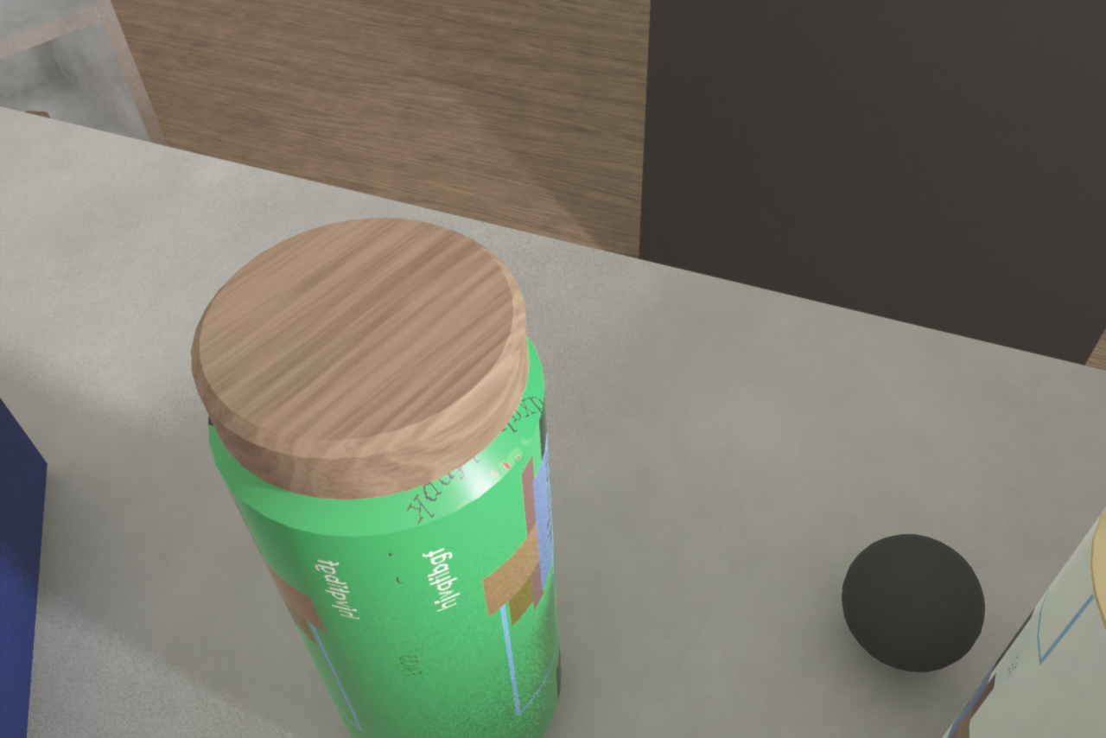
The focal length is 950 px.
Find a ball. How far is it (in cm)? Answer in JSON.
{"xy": [913, 602], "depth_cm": 24.8}
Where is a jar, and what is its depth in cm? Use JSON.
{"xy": [393, 472], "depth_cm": 15.0}
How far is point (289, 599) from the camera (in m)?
0.188
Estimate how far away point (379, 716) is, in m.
0.216
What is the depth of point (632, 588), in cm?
29.2
